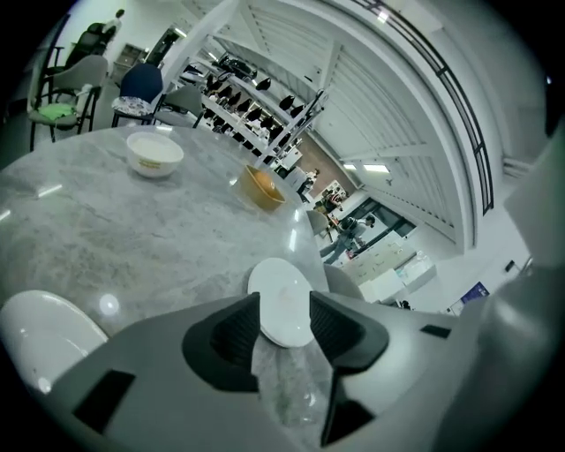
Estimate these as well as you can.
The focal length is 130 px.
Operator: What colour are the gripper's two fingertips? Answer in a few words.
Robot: Black
Operator: In this picture, how far from the camera is the plate at (281,297)? In inches, please.
Robot: 8.0
Operator: Give me the direct distance from the plate at (281,297) to pixel (366,283). In inches, please.
Robot: 105.6
Operator: Distance of pixel (327,311) from camera < 4.2 in? Yes or no?
Robot: Yes.
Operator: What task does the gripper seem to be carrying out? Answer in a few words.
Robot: Handling dishes on a table
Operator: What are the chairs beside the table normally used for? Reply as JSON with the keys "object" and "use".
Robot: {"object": "chair", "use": "sitting on"}
